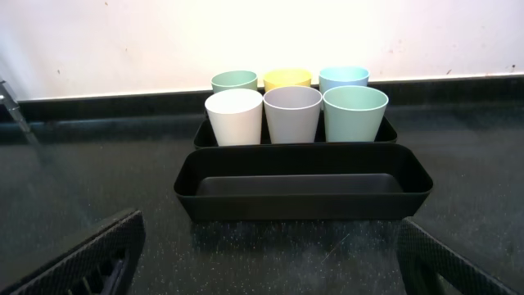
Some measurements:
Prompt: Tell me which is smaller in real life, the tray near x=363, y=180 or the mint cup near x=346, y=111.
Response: mint cup

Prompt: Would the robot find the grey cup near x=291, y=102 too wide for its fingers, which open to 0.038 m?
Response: yes

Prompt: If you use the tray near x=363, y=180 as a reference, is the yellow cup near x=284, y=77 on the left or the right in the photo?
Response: left

